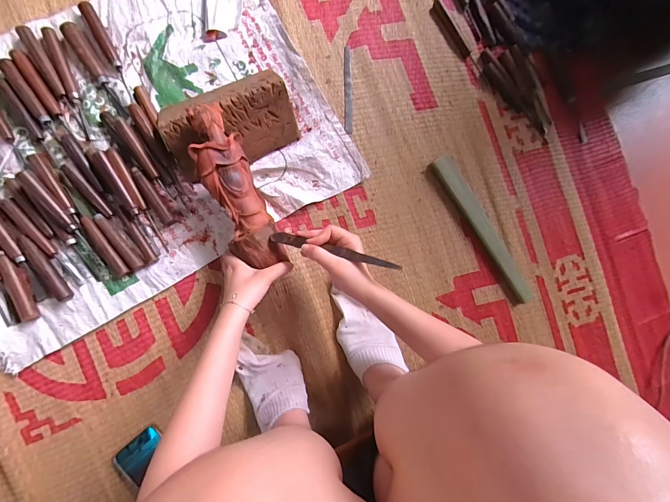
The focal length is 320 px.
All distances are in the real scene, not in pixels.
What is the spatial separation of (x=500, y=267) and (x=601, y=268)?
24.0cm

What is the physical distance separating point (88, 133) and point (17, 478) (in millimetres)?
555

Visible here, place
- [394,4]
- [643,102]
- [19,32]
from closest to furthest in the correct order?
[19,32], [394,4], [643,102]

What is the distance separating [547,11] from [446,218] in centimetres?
44.8

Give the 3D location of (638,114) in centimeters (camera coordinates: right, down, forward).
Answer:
(63.9, -28.9, 67.6)

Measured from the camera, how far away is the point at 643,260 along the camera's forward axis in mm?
682

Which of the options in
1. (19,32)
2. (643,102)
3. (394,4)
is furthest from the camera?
(643,102)

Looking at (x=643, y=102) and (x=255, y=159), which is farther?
(x=643, y=102)

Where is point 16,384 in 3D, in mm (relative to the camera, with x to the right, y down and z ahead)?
(-503, 211, 506)

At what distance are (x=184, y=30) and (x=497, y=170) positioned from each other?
62.8 cm

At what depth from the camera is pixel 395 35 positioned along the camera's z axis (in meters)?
0.612

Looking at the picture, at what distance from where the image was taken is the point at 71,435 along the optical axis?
522 mm

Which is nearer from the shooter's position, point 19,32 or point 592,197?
point 19,32

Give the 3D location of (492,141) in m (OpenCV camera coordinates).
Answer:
(0.315, -0.220, 0.644)

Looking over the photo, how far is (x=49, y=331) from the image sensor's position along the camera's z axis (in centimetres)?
51.5

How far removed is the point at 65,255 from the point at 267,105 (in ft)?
1.343

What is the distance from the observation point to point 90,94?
530 mm

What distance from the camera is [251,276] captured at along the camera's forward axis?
467 millimetres

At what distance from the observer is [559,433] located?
0.387 ft

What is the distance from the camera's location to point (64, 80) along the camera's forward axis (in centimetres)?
51.9

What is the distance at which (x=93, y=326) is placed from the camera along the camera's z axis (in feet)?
1.714

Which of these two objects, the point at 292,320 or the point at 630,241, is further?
the point at 630,241

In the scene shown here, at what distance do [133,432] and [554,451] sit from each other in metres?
0.631
